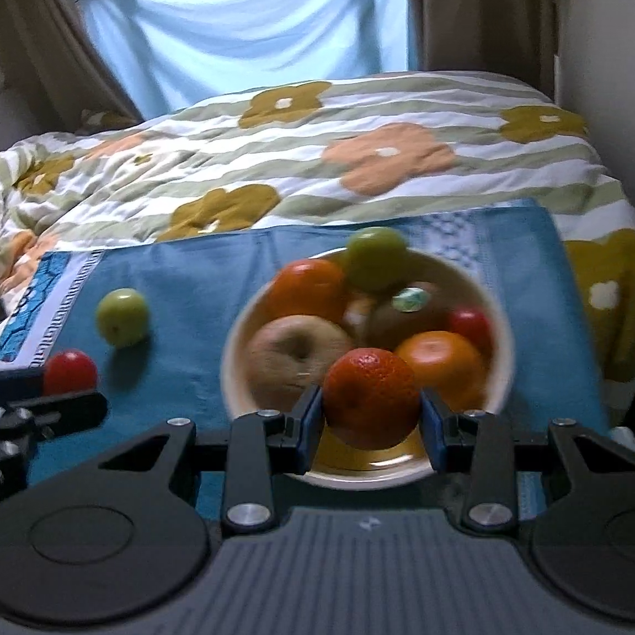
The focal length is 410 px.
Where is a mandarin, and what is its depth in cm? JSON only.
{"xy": [369, 390], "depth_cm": 12.1}
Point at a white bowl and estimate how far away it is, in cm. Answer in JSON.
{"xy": [339, 465], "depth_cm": 24.1}
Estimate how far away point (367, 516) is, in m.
0.057
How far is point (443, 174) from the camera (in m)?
0.792
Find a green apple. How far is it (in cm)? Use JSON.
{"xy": [121, 313], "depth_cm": 31.6}
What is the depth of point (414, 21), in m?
1.209
